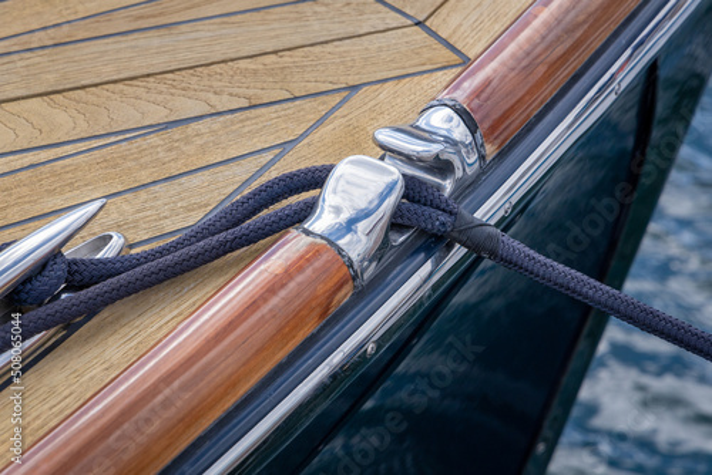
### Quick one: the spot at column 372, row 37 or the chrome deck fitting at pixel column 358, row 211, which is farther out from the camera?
the spot at column 372, row 37

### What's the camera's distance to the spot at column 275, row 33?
about 47.8 inches

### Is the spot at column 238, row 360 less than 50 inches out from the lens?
yep

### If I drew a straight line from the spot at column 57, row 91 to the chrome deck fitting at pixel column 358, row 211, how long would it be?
about 17.3 inches

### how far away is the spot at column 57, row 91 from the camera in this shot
about 45.3 inches

